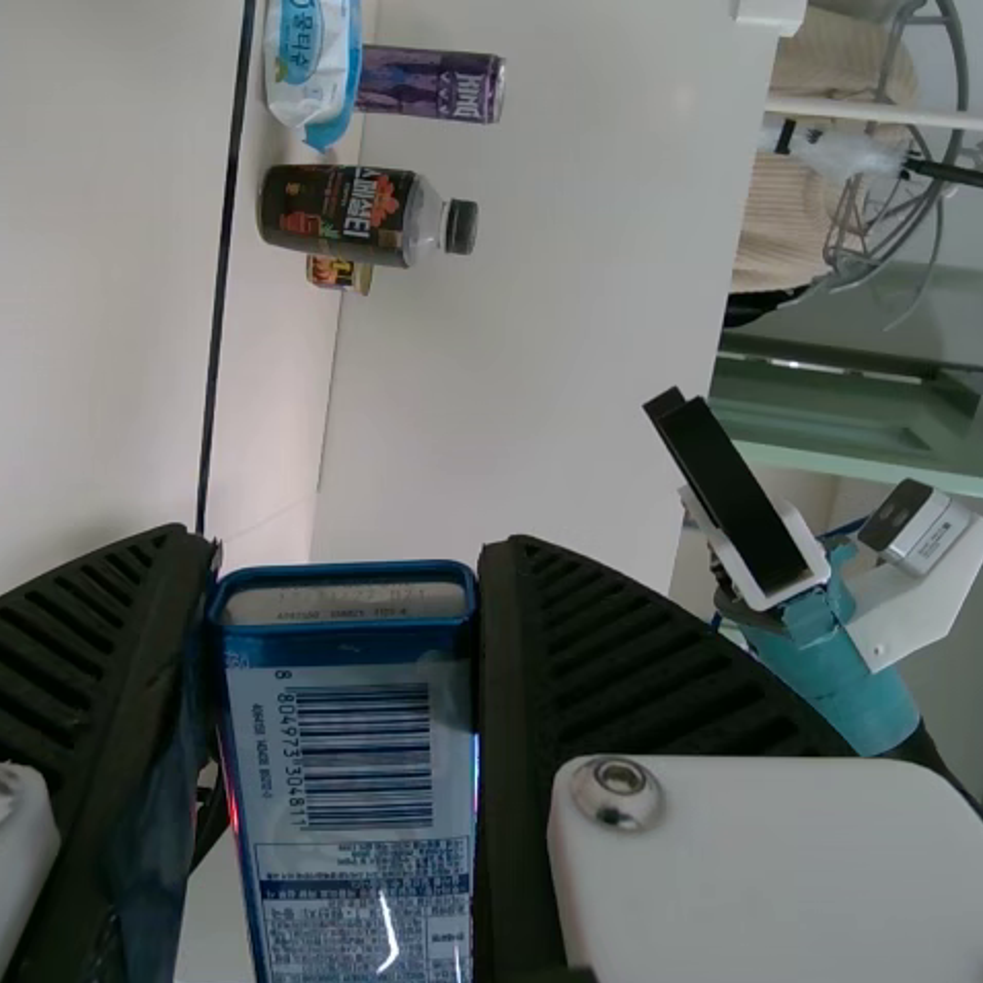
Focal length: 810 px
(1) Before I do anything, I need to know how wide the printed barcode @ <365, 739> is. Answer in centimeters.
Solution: That'd be about 1.8cm.
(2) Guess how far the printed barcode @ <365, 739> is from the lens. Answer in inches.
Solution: Maybe 4.4in.
